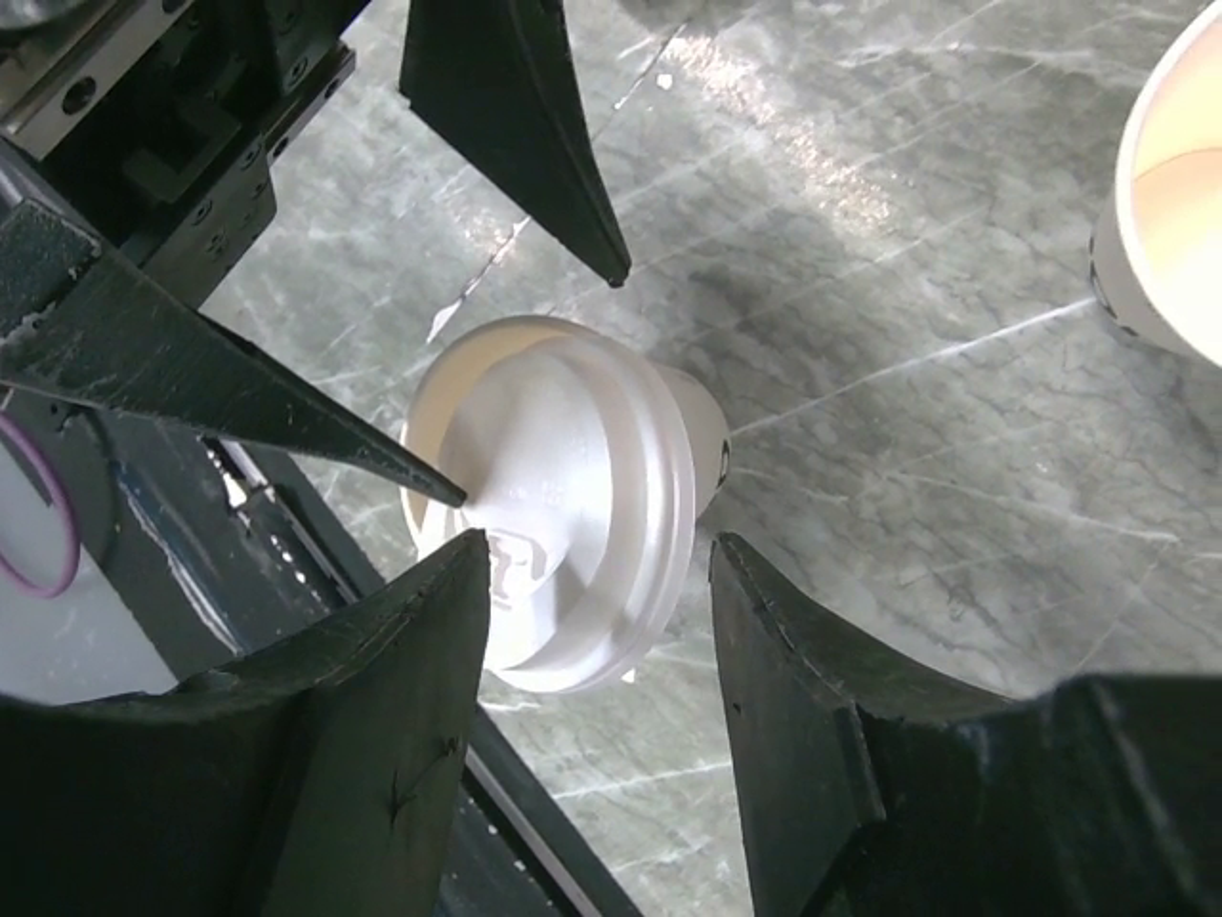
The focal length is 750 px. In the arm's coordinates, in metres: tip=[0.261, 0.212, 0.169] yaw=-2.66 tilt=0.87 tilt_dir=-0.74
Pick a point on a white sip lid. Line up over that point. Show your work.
White sip lid: at (587, 449)
Where the gripper would land: (633, 531)
Error right in the image ~ -0.014 m
Error up in the image ~ 0.017 m
Image right, in the arm's axes = (cos(yaw), sin(yaw)) = (cos(-2.66), sin(-2.66)) = (-0.886, -0.463)
Image up, in the arm's axes = (-sin(yaw), cos(yaw)) = (0.463, -0.886)
Move = error right * image right + error up * image up = -0.014 * (-0.886, -0.463) + 0.017 * (0.463, -0.886) = (0.020, -0.009) m
New position = tip + move = (0.261, 0.212) + (0.020, -0.009) = (0.281, 0.203) m
Length of the move = sqrt(0.020**2 + (-0.009)**2) = 0.022 m
Lined up before moving (within 0.02 m)? 0.022 >= 0.02, so no
